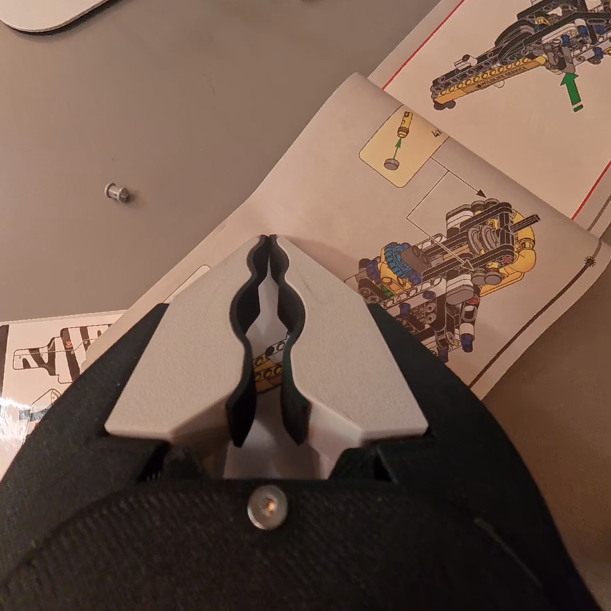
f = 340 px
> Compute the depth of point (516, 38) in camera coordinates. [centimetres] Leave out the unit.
17.2
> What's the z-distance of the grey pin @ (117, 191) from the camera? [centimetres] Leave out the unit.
14.3
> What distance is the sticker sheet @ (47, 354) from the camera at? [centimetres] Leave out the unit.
13.7
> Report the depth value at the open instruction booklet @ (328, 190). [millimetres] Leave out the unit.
143
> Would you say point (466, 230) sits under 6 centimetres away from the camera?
No
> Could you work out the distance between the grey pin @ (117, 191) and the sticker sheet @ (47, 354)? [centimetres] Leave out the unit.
7.8
